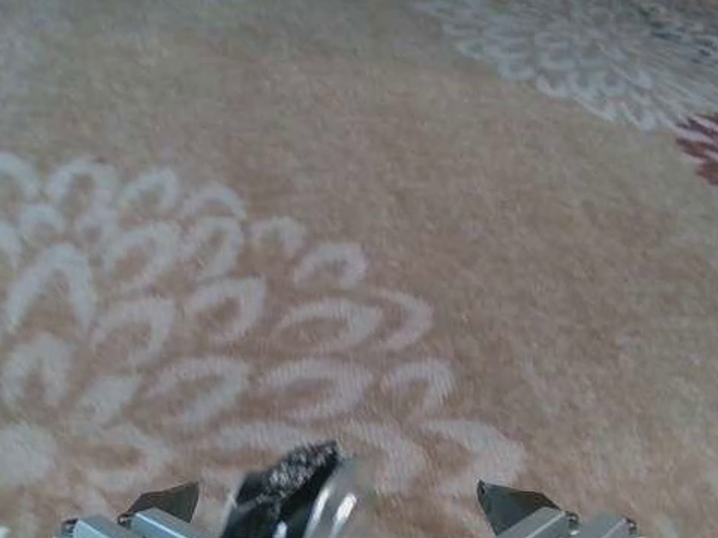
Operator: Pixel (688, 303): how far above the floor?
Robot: 0 mm.
